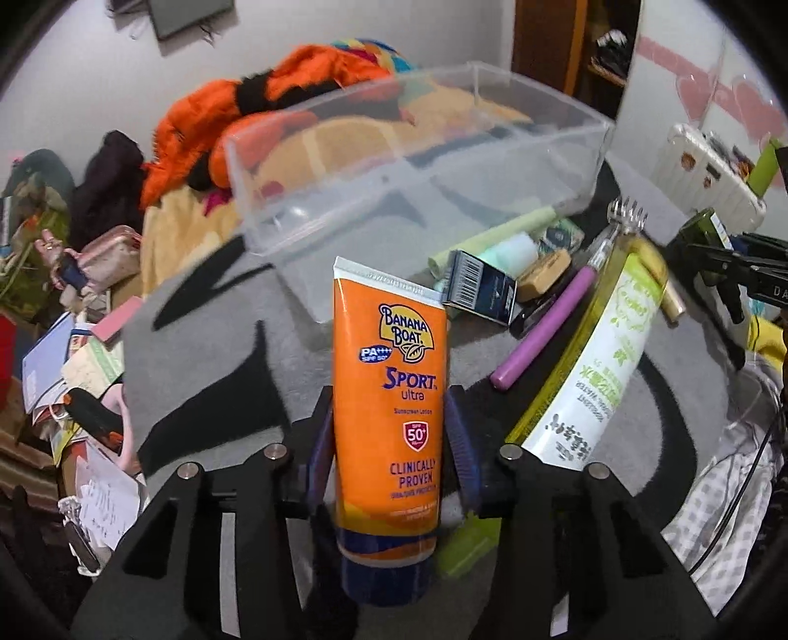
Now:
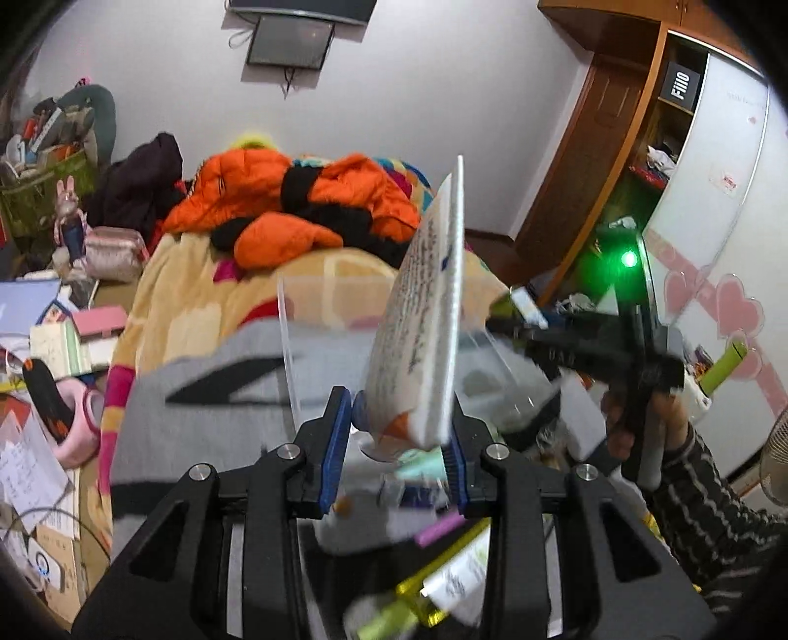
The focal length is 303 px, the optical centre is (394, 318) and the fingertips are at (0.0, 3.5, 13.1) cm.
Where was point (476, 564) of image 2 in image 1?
[588, 392]
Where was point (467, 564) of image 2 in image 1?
[578, 396]
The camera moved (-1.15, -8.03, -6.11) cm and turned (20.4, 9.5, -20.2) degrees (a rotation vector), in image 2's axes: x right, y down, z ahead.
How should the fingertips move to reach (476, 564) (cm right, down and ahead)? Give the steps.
Match in image 1: (588, 392)
Lens distortion: too large to triangulate
Depth by eye: about 15.9 cm
Right of the camera: about 5.9 cm
Down from the camera: about 17.9 cm
From the fingertips = (right, down, depth) - fingertips = (5.9, 17.9, 15.9) - (0.0, 3.5, 13.1) = (5.9, 14.4, 2.8) cm
Between the fingers? no
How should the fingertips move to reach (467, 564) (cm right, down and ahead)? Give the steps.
Match in image 1: (578, 396)
Lens distortion: too large to triangulate
Depth by eye: about 15.9 cm
Right of the camera: about 5.2 cm
Down from the camera: about 17.7 cm
From the fingertips = (right, down, depth) - fingertips = (5.2, 17.7, 15.9) - (0.0, 3.5, 13.1) = (5.2, 14.2, 2.8) cm
Between the fingers? no
